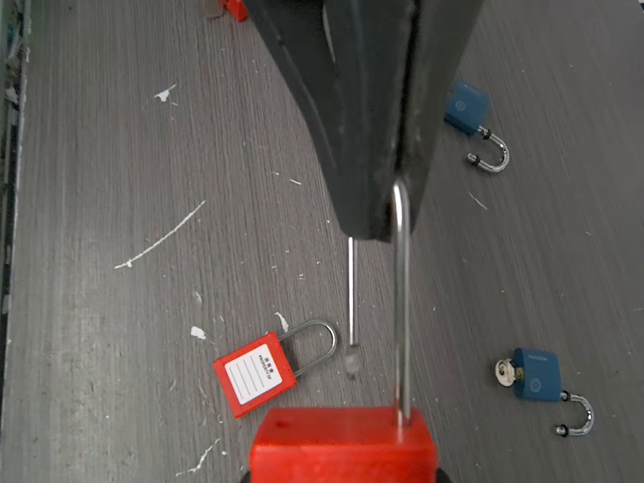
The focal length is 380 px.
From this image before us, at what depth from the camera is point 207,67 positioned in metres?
0.357

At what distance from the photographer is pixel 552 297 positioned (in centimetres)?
33.9

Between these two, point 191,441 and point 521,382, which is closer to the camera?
point 191,441

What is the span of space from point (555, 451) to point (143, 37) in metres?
0.481

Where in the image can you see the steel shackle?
(401,304)

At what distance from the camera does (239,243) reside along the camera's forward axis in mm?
306

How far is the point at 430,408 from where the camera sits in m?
0.285

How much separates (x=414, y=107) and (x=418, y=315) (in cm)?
25.1

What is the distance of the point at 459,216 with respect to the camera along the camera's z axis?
35.1cm

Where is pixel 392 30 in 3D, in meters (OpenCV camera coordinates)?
(0.014, -0.037, 0.073)

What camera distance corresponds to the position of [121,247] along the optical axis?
290mm

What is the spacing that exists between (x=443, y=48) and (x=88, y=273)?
28.2 centimetres

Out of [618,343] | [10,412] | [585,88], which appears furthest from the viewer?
[585,88]

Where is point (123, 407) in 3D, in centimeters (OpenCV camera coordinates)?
(-13.0, 10.3, 25.4)

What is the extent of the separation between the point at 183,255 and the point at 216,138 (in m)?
0.100

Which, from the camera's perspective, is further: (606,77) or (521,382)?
(606,77)

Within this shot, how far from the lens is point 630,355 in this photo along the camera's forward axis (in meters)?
0.334

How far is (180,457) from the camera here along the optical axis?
0.248 metres
